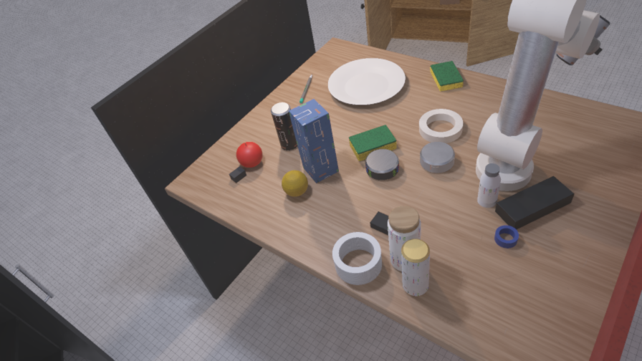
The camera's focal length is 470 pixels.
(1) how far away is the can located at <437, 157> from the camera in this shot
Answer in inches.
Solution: approx. 45.7 inches
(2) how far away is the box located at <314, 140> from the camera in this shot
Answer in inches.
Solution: approx. 43.8 inches
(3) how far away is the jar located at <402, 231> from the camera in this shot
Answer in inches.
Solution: approx. 35.1 inches
